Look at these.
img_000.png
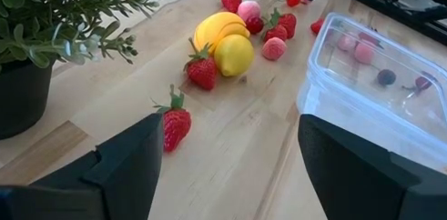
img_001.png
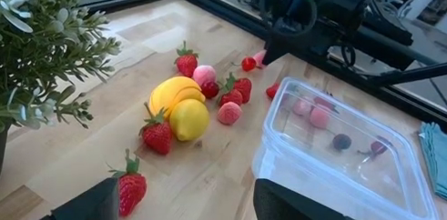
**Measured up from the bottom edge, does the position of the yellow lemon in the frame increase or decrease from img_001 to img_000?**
Increase

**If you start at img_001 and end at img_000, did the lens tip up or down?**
Down

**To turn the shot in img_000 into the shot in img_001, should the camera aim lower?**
No

